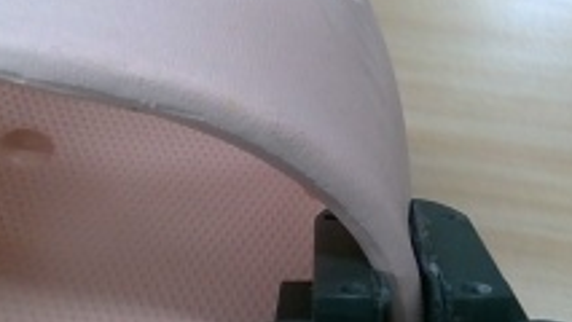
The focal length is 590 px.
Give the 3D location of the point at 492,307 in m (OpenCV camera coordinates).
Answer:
(0.027, 0.019, 0.073)

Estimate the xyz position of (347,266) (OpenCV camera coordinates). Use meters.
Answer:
(0.009, 0.015, 0.082)

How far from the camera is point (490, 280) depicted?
0.076 meters

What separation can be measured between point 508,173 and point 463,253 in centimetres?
14.6

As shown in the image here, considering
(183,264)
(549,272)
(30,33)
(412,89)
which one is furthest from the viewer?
(412,89)

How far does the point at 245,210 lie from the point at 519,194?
0.106 m

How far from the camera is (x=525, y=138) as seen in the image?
22.3 centimetres

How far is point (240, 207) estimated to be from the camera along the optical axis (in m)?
0.174

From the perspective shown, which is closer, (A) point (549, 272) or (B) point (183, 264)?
(B) point (183, 264)

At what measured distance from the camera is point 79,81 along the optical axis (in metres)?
0.074

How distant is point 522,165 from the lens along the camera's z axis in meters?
0.217

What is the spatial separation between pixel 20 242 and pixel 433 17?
0.190m

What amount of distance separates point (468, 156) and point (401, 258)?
0.498 ft

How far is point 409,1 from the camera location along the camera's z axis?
0.883 ft

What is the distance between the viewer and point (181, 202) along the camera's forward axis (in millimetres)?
176

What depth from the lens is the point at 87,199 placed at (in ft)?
0.578

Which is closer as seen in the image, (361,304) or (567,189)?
(361,304)

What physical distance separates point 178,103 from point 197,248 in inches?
4.08

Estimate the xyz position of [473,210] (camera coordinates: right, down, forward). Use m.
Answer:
(0.070, 0.018, 0.211)

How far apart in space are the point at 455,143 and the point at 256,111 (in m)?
0.167

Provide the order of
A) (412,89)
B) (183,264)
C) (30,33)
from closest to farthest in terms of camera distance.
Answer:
(30,33) → (183,264) → (412,89)

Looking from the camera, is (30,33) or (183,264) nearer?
(30,33)

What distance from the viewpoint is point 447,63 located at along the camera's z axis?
0.813 ft
